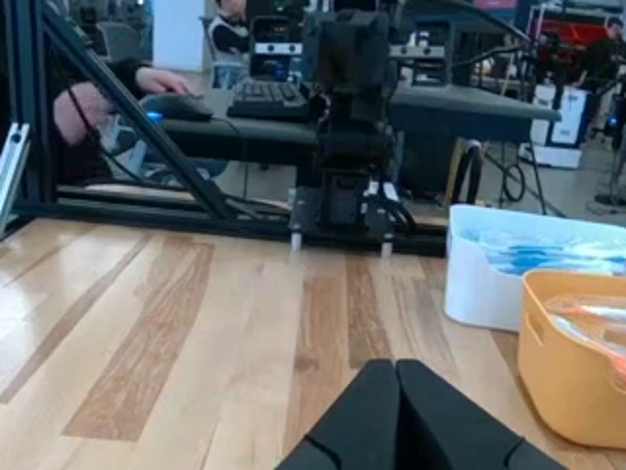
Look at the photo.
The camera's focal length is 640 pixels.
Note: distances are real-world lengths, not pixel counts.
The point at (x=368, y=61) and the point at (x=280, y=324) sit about 23.9 cm from each other.
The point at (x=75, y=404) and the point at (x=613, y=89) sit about 456.9 cm from each other.
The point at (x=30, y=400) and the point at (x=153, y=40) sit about 416.1 cm from each other.
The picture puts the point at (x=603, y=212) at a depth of 387.5 cm.
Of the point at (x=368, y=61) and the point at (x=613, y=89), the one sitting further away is the point at (x=613, y=89).
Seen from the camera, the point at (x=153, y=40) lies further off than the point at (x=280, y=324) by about 369.5 cm.
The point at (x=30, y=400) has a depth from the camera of 41.0 cm.
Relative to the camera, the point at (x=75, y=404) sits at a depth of 40.9 cm.
